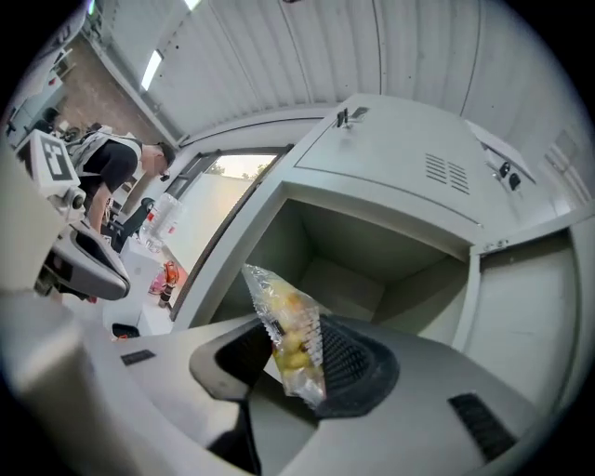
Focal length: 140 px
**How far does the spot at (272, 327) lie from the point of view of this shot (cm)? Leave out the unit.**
8.3

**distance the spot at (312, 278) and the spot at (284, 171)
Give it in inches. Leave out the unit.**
16.1

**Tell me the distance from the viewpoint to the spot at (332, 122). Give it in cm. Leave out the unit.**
22.7

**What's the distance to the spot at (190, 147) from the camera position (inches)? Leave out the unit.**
97.7

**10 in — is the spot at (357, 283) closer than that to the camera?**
nope

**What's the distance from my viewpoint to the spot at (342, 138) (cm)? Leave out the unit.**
19.3

